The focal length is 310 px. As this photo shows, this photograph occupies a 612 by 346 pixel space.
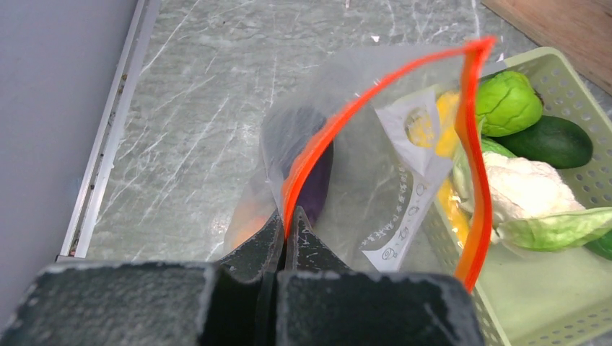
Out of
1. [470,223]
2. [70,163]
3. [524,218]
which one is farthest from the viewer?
[70,163]

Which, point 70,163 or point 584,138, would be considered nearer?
point 584,138

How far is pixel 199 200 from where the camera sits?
385 mm

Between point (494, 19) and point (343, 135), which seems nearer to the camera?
point (343, 135)

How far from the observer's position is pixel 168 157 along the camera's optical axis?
399mm

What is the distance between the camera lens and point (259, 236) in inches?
3.98

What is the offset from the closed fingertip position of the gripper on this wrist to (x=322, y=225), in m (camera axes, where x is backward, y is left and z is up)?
(-0.226, -0.028, -0.044)

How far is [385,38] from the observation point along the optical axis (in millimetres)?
442

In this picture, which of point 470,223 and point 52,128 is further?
point 52,128

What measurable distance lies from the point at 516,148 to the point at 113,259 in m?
0.49

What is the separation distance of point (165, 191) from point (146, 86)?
0.504ft

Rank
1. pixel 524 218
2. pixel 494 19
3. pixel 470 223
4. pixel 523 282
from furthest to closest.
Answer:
1. pixel 494 19
2. pixel 523 282
3. pixel 470 223
4. pixel 524 218

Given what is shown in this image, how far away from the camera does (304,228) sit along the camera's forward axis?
0.11 m

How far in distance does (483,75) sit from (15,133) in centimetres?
51.0

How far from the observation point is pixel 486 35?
1.450 ft

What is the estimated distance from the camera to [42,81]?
35.6 centimetres

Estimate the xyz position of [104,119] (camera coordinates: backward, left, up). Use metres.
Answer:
(-0.432, 0.281, 0.078)

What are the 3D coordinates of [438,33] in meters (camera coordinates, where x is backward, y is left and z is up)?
(-0.444, -0.191, 0.204)

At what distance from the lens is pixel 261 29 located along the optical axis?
1.467 feet

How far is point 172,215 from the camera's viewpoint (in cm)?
38.0

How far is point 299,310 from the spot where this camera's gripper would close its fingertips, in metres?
0.12

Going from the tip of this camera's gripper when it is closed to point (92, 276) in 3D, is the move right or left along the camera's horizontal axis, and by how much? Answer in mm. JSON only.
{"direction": "left", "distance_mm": 17}

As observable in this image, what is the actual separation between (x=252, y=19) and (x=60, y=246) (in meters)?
0.40

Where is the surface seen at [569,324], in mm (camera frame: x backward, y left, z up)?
(-329, -283, -160)

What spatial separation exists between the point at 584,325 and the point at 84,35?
67.8 cm

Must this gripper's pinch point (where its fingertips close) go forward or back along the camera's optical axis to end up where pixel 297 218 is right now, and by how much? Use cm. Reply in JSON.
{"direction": "back", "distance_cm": 3.0}

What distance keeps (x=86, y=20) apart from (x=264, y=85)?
0.25 m
